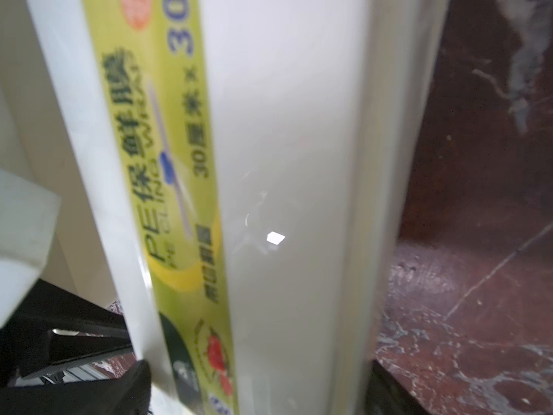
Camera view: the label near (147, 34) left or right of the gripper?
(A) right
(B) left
B
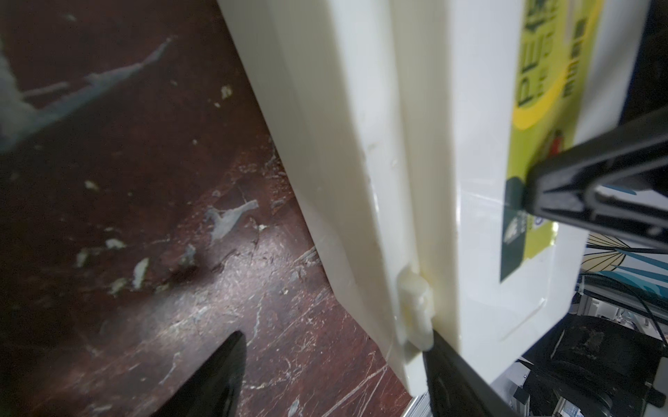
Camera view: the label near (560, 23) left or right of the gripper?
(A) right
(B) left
A
